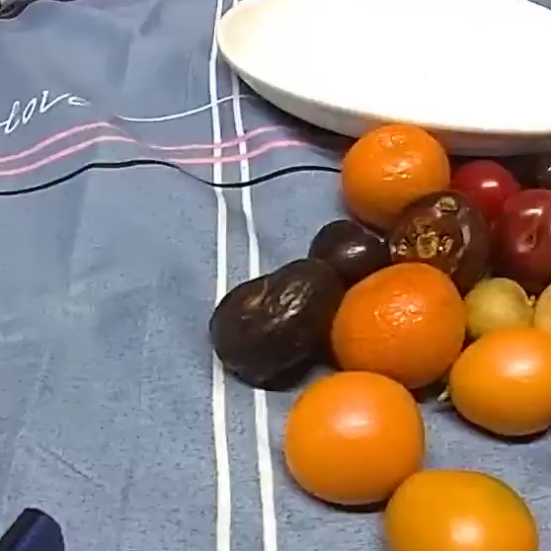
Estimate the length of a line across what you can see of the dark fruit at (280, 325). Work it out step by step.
Real size: about 4.3 cm
Edges: (216, 354), (341, 299)
Size in pixels = sqrt((341 - 216)^2 + (354 - 299)^2) = 137 px
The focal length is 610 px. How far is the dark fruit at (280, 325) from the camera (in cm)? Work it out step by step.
Depth = focal length * real size / size in pixels = 610 * 4.3 / 137 = 19.1 cm
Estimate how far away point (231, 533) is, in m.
0.166
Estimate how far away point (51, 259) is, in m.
0.242
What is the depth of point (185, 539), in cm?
16.5
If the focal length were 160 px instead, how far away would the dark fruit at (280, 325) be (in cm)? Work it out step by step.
Depth = focal length * real size / size in pixels = 160 * 4.3 / 137 = 5.0 cm
